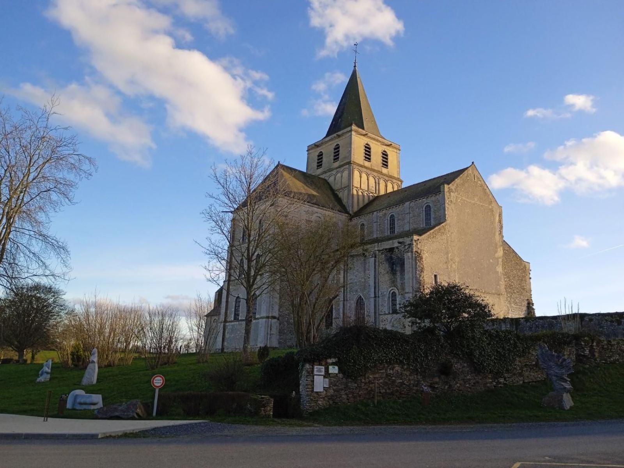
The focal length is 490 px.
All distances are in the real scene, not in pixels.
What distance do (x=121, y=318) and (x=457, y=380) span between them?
2125cm

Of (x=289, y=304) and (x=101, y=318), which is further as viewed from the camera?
(x=289, y=304)

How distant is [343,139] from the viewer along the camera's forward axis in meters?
46.2

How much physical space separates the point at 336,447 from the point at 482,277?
2892 cm

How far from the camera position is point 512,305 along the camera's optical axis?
37781 mm

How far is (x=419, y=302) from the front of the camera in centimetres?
1969

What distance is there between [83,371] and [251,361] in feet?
34.3

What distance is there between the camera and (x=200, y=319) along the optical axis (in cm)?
4153

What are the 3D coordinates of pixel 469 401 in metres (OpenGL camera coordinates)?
(5.58, -5.94, -17.50)

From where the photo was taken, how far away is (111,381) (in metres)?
22.1

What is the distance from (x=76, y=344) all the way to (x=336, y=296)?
15.8 meters

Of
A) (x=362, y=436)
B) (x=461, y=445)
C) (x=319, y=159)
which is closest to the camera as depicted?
(x=461, y=445)

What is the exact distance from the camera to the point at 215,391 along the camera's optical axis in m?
16.6

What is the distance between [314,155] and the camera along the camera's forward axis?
1934 inches

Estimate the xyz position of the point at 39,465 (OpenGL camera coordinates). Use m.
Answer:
(-4.25, -3.61, -7.69)

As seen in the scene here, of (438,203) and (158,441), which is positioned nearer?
(158,441)

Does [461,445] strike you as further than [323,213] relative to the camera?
No

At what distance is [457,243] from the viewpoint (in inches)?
1400

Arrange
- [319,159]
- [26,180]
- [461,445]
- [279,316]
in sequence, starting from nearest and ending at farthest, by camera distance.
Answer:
[461,445] → [26,180] → [279,316] → [319,159]

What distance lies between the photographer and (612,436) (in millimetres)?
11633

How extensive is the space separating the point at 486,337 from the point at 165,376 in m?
13.7

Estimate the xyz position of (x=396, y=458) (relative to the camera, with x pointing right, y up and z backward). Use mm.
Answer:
(1494, -3973, -8734)

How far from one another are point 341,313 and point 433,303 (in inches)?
707
